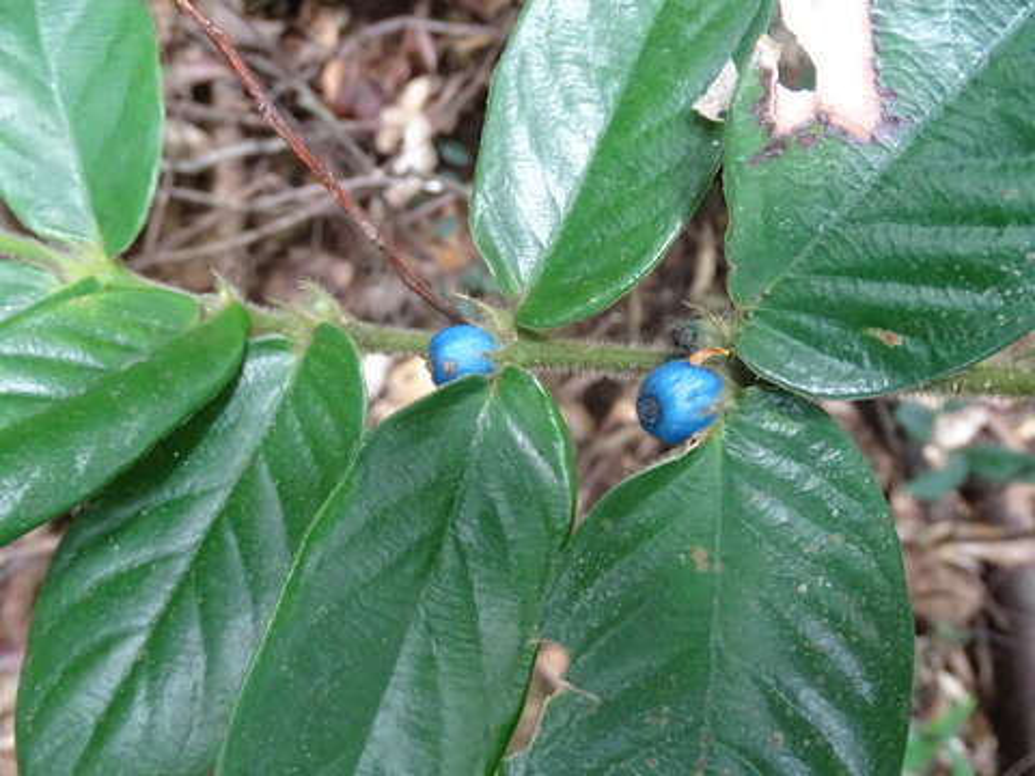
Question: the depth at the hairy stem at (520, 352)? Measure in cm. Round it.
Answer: about 15 cm

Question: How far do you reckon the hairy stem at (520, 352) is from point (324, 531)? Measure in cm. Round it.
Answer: about 3 cm

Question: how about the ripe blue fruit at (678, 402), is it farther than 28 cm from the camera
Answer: nope

